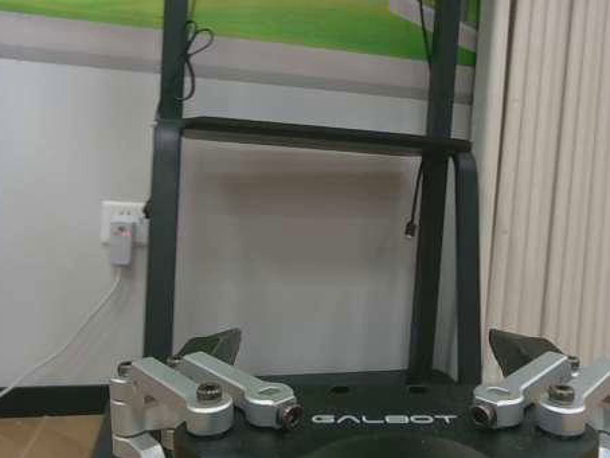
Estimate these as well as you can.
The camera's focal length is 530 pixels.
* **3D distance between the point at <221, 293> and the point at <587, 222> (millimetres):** 791
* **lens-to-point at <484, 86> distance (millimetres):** 1060
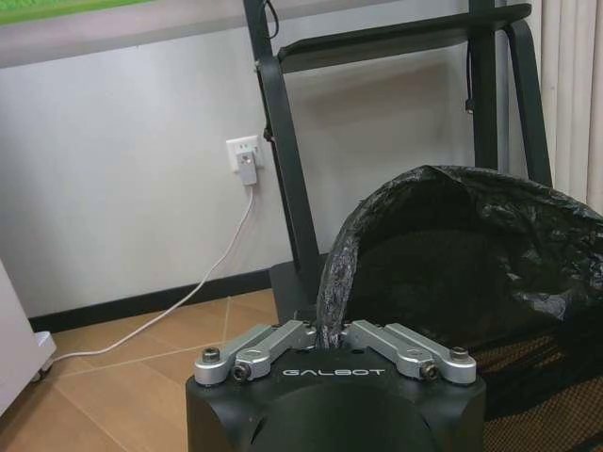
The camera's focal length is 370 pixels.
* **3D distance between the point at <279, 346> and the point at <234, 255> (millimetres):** 916
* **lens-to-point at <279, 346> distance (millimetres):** 160
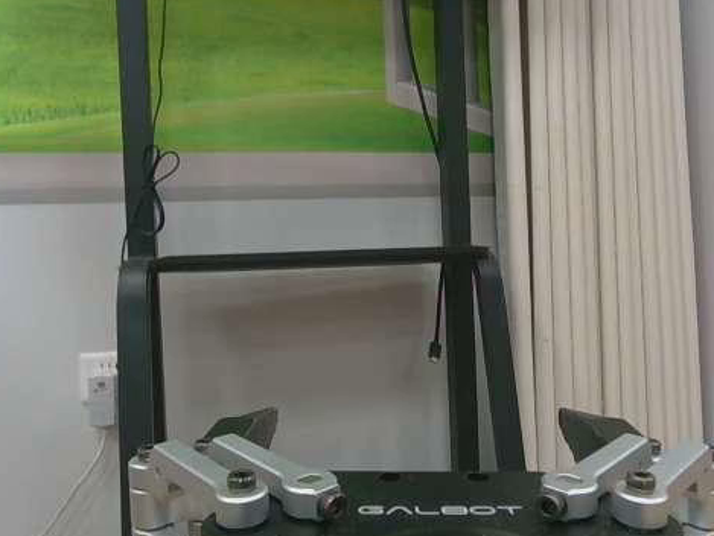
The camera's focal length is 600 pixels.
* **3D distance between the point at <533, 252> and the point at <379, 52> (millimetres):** 472
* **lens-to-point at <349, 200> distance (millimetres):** 1120
